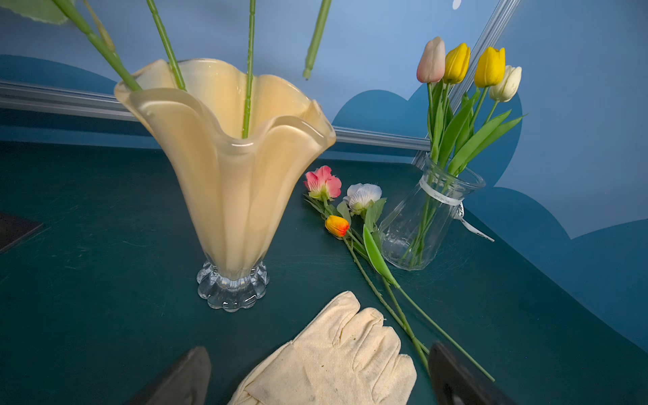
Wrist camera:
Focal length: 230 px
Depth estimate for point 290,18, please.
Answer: The camera is separated from point 290,18 by 0.449 m.
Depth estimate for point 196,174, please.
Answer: The depth of point 196,174 is 0.163 m.
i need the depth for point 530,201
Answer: Seen from the camera, point 530,201 lies at a depth of 0.603 m.
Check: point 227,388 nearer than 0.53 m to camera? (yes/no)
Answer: Yes.
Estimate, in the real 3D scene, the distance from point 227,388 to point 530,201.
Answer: From point 227,388 to point 530,201 it is 0.779 m.
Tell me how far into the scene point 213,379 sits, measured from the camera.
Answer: The image puts point 213,379 at a depth of 0.222 m.
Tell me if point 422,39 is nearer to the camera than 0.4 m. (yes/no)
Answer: No.
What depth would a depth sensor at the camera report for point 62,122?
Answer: From the look of it, point 62,122 is 0.389 m from the camera.
